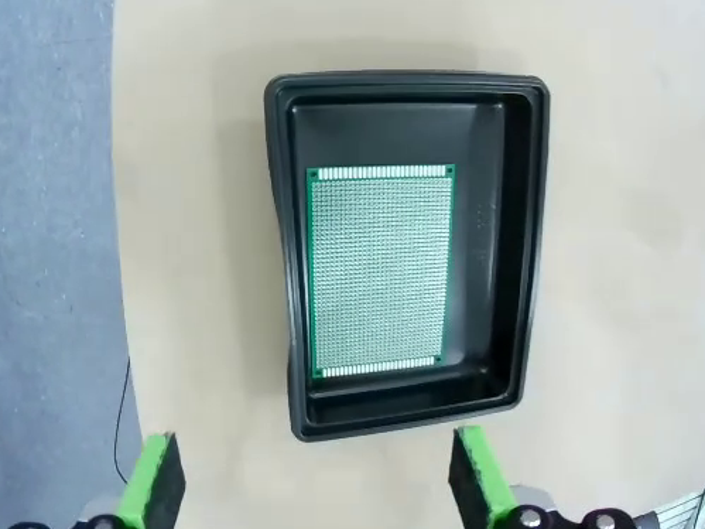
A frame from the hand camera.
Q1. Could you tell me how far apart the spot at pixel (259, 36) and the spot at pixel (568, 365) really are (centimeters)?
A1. 28.8

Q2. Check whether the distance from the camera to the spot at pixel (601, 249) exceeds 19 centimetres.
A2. yes

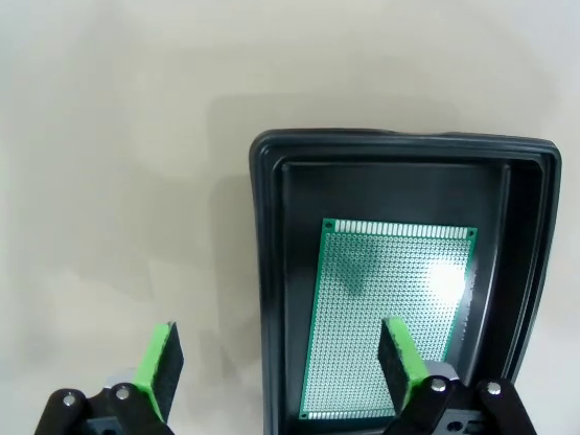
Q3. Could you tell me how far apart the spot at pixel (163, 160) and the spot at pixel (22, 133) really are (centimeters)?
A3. 7.8

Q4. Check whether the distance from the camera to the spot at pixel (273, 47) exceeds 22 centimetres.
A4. no

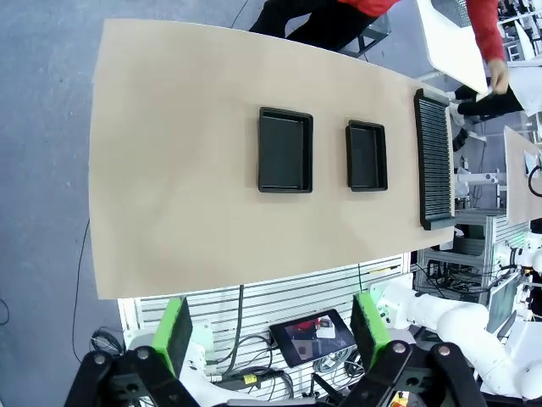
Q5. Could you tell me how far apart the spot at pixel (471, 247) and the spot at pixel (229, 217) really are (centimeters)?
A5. 210.3

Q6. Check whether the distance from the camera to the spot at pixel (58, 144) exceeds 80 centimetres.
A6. yes

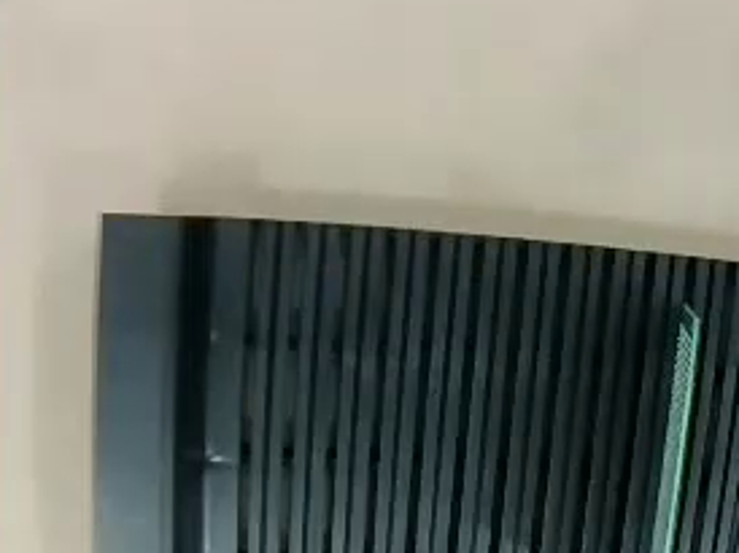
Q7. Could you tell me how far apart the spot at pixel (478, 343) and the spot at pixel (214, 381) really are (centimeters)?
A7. 9.6

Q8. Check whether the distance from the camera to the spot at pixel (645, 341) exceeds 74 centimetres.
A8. no

